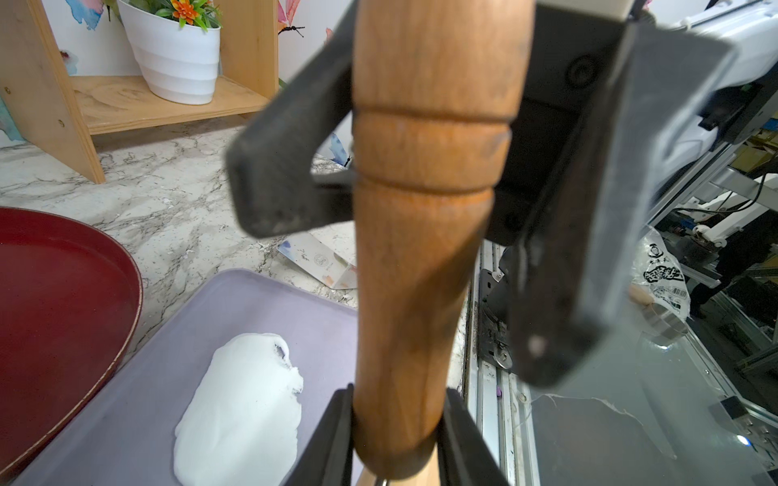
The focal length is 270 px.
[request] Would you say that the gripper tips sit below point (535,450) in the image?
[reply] No.
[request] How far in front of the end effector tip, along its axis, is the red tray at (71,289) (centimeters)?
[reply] Approximately 16.6 centimeters.
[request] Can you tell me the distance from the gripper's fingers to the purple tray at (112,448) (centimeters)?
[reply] The purple tray at (112,448) is 26.2 centimeters away.
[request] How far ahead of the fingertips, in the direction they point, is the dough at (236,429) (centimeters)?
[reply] Looks like 8.7 centimeters.
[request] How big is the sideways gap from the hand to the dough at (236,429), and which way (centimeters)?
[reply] 14.0 centimeters left, more or less.
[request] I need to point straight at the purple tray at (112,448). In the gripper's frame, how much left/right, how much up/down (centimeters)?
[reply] It's 21.7 centimeters left and 13.5 centimeters down in the gripper's frame.
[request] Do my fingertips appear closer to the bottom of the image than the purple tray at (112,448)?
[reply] No.
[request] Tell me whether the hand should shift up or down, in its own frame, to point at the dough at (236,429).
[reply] For pointing at the dough at (236,429), the required vertical shift in the tool frame is down.
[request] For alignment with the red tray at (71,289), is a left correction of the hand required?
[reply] yes
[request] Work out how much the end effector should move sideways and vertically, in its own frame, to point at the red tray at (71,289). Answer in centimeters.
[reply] The in-plane displacement from the gripper axis to the red tray at (71,289) amounts to 32.5 centimeters left and 7.1 centimeters down.
